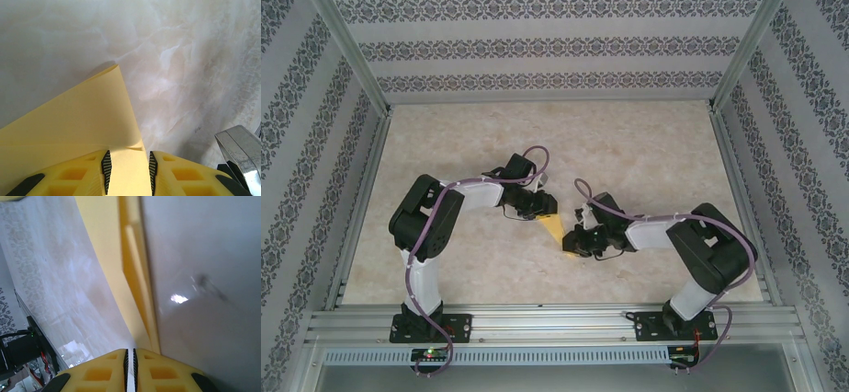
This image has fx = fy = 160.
What's the hand-relative offset to the folded layers at pixel column 137, row 277? [centimetres]
0.2 cm to the right, 4.8 cm up, 0.0 cm forward.
